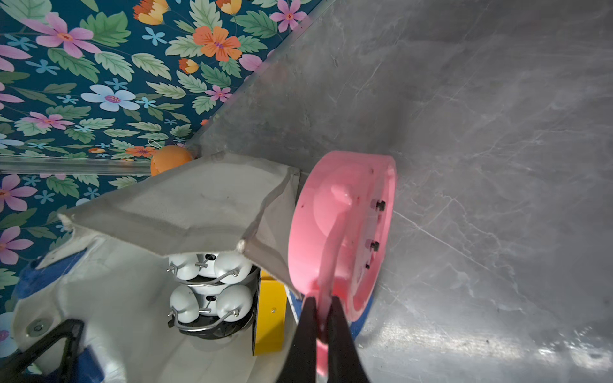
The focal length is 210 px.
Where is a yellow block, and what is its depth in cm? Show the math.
Location: (270, 315)
Opposite edges: (257, 313), (285, 315)
Size in pixels = sqrt((285 - 257)^2 + (315 - 313)^2) = 28 px
Actual size: about 3.9 cm
Depth = focal length * actual size / size in pixels = 210 * 3.9 / 28 = 29.2 cm
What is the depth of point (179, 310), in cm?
28.3
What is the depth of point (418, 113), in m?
0.260
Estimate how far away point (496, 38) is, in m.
0.215
